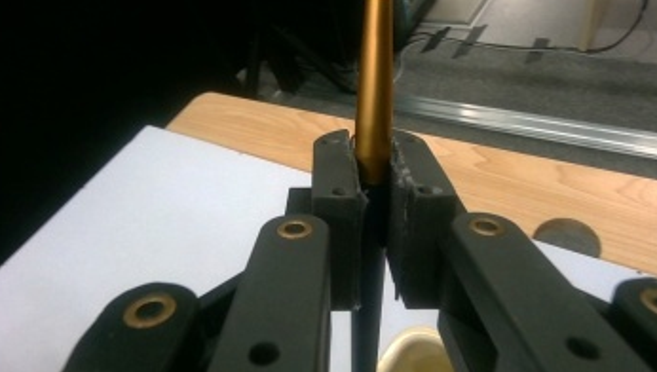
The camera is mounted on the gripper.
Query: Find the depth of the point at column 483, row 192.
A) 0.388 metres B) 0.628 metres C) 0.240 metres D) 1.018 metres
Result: A
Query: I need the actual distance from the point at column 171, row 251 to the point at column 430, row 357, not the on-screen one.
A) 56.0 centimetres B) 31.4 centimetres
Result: B
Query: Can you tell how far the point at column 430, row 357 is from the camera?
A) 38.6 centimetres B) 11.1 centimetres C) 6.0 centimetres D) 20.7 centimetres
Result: D
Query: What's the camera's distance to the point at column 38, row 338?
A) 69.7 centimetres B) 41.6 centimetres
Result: B
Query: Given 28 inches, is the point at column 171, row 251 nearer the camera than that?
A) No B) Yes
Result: B
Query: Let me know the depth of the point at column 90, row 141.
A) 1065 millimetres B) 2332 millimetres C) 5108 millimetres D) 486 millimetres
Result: A
